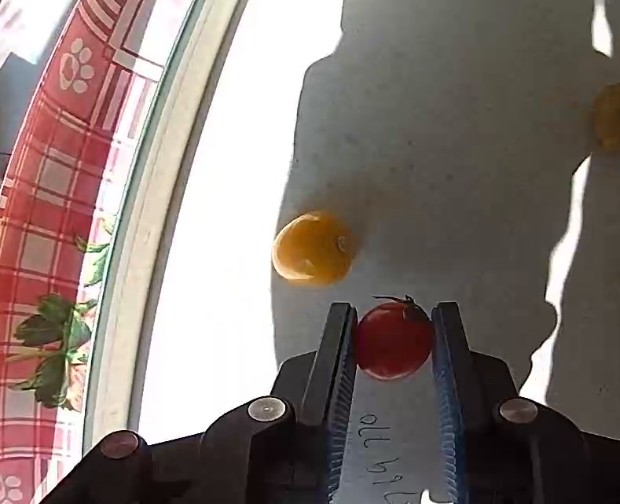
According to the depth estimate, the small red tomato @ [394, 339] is 11.8 cm from the camera.
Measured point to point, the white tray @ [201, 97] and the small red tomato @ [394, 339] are 11.5 cm apart.
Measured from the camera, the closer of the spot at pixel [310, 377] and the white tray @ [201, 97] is the spot at pixel [310, 377].
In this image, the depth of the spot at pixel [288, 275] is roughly 14.8 cm.
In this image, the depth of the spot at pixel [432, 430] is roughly 15.5 cm.
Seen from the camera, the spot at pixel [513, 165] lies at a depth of 16.4 cm.
